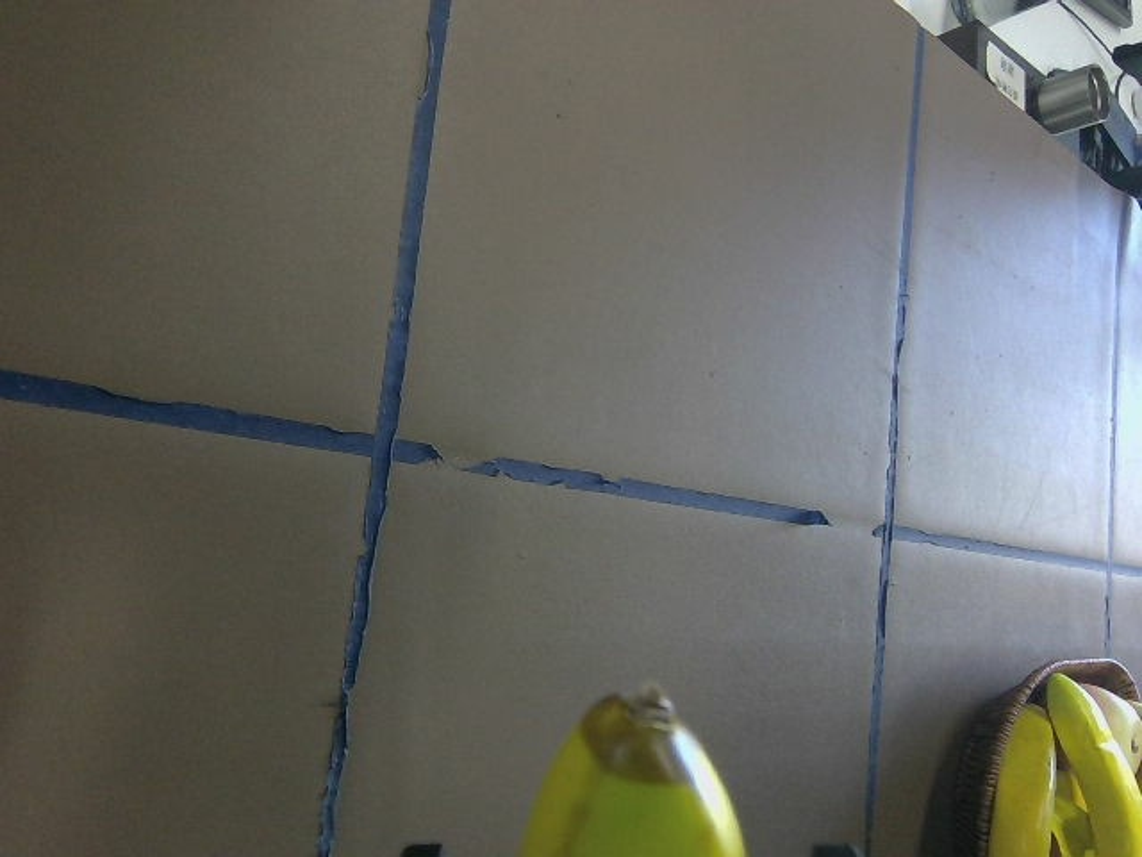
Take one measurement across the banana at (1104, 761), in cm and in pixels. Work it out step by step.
Real size ≈ 3.8 cm
Endpoints: (1075, 772), (1123, 755)
Size in the image = √((1123 - 1075)² + (772 - 755)²) = 51 px
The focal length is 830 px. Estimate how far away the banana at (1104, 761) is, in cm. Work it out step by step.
Distance from the camera = focal length · real size / size in the image = 830 · 3.8 / 51 = 61.8 cm
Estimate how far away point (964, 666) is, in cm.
65.7
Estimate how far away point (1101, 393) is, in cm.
84.2
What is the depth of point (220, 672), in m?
0.322
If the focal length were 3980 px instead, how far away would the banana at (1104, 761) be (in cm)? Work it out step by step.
Distance from the camera = focal length · real size / size in the image = 3980 · 3.8 / 51 = 296.5 cm
